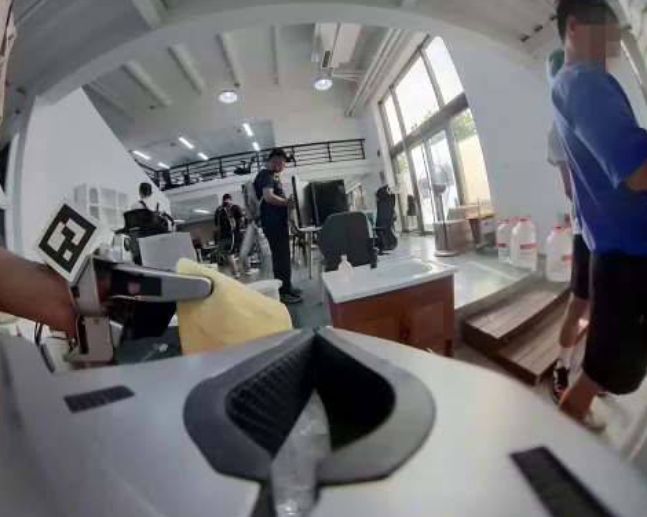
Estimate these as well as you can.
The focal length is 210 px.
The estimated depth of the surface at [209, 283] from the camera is 0.22m.
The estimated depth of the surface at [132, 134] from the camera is 4.83m.
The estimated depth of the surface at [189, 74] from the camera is 4.16m.
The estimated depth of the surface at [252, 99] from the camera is 5.71m.
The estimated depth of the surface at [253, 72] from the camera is 4.95m.
